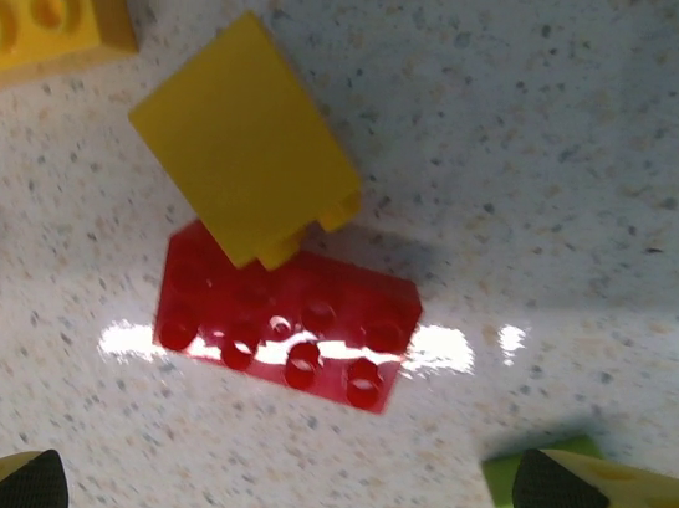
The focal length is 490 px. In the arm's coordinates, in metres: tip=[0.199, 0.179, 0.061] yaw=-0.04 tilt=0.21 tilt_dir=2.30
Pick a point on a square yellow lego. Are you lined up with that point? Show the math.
Square yellow lego: pixel (235, 129)
Spot straight below the gripper: (307, 395)
Gap right in the picture ≈ -0.013 m
Gap up in the picture ≈ 0.064 m
Picture right, in the arm's axes = (cos(yaw), sin(yaw)) = (cos(-0.04), sin(-0.04)) = (0.999, -0.040)
Picture up, in the arm's axes = (-sin(yaw), cos(yaw)) = (0.040, 0.999)
Move = gap right × picture right + gap up × picture up = -0.013 × (0.999, -0.040) + 0.064 × (0.040, 0.999) = (-0.010, 0.064) m
Goal = tip + move = (0.199, 0.179) + (-0.010, 0.064) = (0.189, 0.243) m
Distance to move = √((-0.010)² + 0.064²) = 0.065 m
Lined up (within 0.02 m)? 0.065 ≥ 0.02, so no
